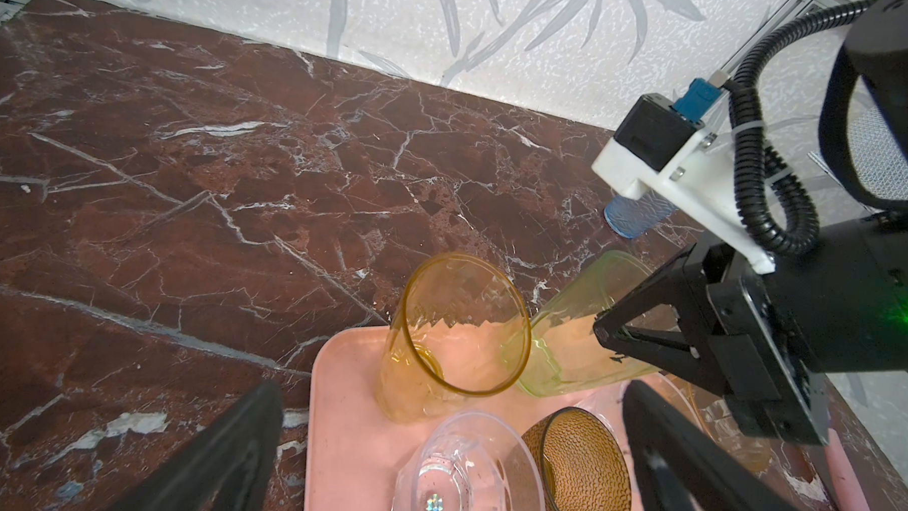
the pink tray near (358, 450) left or right of hand ... Left
depth at the pink tray ... 0.261 m
